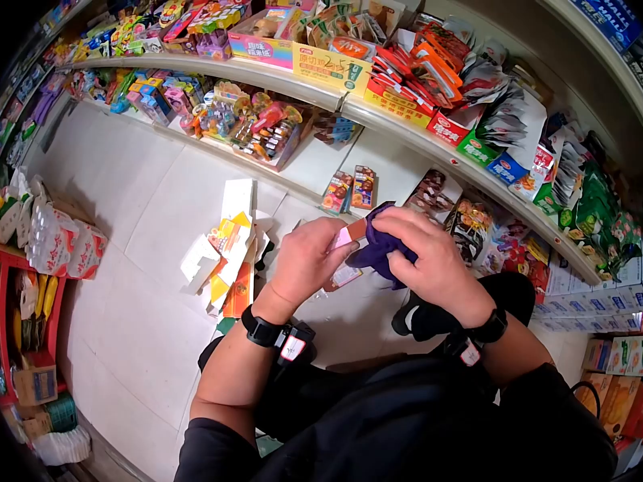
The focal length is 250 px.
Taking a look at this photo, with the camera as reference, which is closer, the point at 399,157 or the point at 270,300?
the point at 270,300

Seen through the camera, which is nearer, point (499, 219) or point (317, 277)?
point (317, 277)

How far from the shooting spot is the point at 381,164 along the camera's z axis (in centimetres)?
82.2

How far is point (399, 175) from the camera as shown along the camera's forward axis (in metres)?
0.806

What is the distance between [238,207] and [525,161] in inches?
35.77

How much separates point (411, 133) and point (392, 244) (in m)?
0.273

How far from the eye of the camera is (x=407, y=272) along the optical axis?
0.267m

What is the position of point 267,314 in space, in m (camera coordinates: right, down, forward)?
(-0.073, 0.097, 0.313)

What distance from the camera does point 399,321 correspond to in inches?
32.71

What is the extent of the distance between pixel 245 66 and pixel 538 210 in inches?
28.69

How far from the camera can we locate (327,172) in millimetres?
930

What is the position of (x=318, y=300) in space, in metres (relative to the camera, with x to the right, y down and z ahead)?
(-0.011, 0.218, 0.891)

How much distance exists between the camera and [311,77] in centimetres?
42.6

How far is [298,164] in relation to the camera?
842 millimetres

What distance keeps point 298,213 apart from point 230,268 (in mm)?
338

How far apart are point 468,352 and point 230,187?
93.2 centimetres

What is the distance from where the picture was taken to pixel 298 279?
0.310 meters

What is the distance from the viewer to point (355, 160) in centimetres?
82.6

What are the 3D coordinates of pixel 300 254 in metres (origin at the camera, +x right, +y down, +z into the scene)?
(-0.026, 0.016, 0.300)

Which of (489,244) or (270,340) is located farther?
(489,244)

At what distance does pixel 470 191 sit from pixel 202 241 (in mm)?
999
